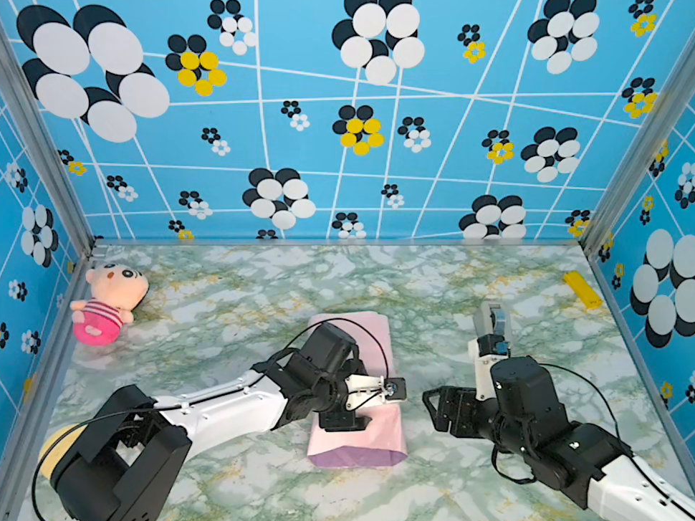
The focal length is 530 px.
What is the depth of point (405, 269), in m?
1.18
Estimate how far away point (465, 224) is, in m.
1.24
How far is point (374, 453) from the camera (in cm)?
90.1
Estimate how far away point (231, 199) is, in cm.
118.3
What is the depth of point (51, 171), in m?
1.08
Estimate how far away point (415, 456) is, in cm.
90.5
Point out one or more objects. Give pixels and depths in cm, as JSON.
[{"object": "pink plush doll toy", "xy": [115, 291], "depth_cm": 105.6}, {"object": "yellow tape piece", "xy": [587, 294], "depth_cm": 111.6}]
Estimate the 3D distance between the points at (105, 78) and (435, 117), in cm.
62.7
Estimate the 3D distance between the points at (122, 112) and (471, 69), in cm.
65.9
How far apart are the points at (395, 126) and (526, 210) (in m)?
0.39
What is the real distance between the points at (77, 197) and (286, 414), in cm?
79.0
